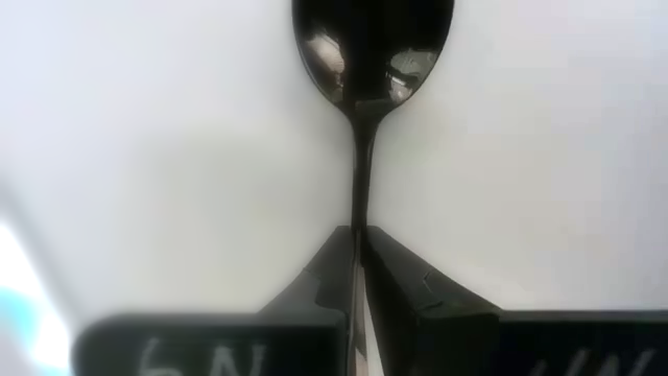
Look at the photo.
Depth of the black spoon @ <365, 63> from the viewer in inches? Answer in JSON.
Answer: {"result_in": 3.3}
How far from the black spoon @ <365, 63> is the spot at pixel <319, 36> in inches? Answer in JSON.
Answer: {"result_in": 0.5}
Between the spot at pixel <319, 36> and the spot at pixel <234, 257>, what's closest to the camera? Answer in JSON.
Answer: {"result": "spot at pixel <319, 36>"}
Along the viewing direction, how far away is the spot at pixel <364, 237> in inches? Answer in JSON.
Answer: {"result_in": 3.8}
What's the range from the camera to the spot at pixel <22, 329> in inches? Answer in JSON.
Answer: {"result_in": 5.0}
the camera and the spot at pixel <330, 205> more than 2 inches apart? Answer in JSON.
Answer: {"result": true}
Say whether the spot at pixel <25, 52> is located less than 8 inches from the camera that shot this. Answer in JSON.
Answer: {"result": true}
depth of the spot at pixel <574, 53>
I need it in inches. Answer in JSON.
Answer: {"result_in": 3.7}
